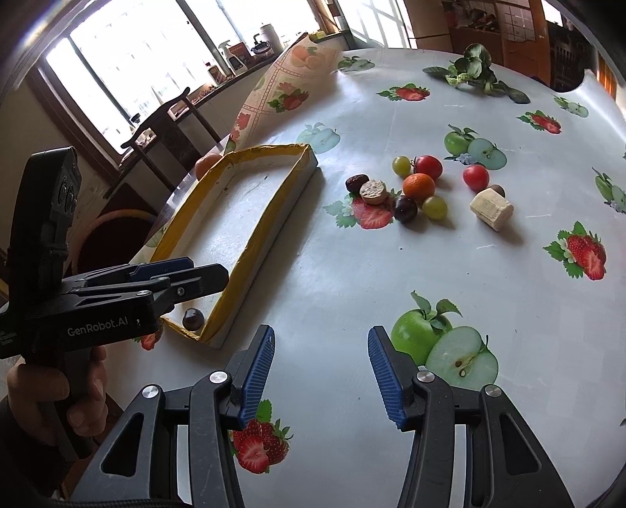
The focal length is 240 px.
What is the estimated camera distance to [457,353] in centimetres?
15.0

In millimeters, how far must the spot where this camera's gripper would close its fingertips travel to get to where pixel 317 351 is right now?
73

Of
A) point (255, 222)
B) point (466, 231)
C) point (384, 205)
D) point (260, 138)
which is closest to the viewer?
point (466, 231)

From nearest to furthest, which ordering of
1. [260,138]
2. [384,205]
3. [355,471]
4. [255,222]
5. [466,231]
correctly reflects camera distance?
[355,471] < [466,231] < [384,205] < [255,222] < [260,138]

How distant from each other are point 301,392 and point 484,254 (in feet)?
0.659

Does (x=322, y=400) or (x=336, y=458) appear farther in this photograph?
(x=322, y=400)

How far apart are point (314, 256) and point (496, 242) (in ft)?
0.614

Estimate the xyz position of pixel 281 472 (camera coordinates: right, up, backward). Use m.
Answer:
(-0.031, -0.167, -0.144)

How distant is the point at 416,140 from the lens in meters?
0.285

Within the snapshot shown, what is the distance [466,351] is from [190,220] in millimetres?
411

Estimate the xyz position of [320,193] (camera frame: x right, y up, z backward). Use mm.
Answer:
(1, 99, -305)

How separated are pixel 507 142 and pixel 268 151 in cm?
37.3

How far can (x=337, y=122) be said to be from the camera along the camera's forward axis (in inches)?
14.15

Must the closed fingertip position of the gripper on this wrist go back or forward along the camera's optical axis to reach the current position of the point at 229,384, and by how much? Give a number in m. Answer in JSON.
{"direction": "back", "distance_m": 0.055}

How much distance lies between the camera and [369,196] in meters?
0.253

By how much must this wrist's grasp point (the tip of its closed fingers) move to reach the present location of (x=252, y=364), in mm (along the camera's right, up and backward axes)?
(-27, 0, 44)

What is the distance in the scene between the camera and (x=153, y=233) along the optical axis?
21.30 inches

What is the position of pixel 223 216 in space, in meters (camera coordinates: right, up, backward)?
(-0.152, 0.084, -0.357)

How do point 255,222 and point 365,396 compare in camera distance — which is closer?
point 365,396

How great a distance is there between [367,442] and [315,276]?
160 millimetres

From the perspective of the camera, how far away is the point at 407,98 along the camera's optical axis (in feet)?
1.041

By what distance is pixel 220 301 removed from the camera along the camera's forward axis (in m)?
0.219

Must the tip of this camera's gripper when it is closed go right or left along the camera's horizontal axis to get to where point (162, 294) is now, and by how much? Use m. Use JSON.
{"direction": "left", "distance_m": 0.079}

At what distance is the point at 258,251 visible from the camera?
0.255m

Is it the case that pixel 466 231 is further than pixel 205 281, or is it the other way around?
pixel 466 231

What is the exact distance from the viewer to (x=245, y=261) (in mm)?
240

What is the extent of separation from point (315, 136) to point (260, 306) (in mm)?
302
